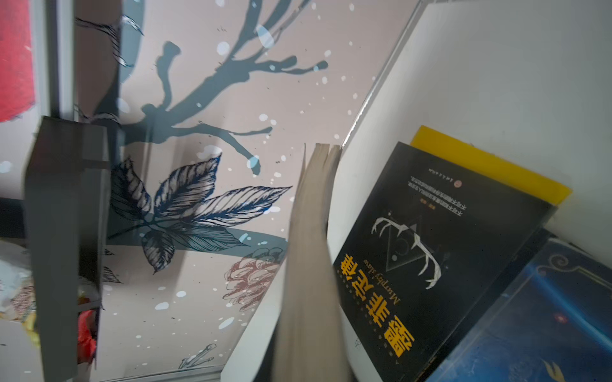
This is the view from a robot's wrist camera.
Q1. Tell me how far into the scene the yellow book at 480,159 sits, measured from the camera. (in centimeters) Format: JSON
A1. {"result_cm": 20.5}

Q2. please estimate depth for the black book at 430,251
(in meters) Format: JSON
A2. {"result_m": 0.201}

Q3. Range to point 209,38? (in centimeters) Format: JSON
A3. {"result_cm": 30.8}

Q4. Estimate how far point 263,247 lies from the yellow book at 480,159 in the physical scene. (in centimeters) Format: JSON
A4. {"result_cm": 48.2}

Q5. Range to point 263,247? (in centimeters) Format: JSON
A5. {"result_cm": 56.2}

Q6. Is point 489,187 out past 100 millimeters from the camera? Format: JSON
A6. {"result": true}

